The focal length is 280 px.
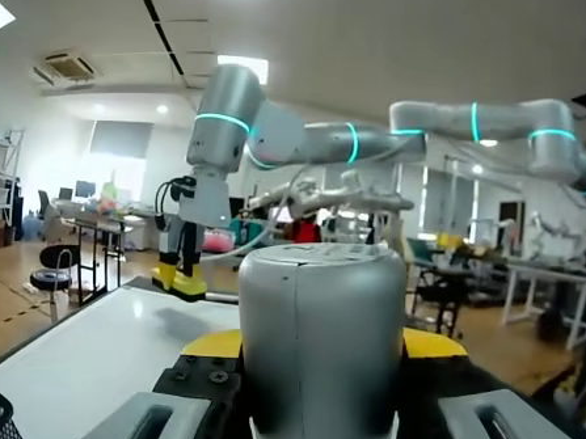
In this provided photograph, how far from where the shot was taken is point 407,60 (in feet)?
7.53

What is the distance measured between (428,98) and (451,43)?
117.6 centimetres

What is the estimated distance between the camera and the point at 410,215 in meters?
4.44

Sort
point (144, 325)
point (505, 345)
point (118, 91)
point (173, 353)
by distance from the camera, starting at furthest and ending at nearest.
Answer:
point (118, 91) > point (505, 345) > point (144, 325) > point (173, 353)

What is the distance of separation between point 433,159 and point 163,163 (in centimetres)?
467.0

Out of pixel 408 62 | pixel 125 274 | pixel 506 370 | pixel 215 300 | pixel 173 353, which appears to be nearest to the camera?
pixel 173 353

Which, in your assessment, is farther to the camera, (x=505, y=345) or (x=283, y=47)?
(x=283, y=47)

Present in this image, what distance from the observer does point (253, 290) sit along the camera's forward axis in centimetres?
7.6

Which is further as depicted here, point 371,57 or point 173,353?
point 371,57

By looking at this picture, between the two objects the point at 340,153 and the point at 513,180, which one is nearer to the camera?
the point at 340,153

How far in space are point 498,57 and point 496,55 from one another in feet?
0.11

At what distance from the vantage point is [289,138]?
539 millimetres

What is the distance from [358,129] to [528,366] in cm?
238.0

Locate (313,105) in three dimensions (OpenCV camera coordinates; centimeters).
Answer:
(27.7, -167.1, 382.8)

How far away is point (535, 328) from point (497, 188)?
288.1 centimetres

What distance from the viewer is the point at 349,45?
2.26 meters

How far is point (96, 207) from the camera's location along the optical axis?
1.72 meters

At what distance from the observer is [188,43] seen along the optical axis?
242.1 cm

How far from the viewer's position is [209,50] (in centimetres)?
258.0

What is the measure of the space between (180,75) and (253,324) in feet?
13.03

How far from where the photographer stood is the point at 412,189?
175.82 inches

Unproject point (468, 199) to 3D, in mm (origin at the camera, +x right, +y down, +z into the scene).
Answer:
(3184, -351, 4336)

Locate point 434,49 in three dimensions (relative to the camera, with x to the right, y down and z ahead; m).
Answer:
(1.257, -1.591, 1.966)
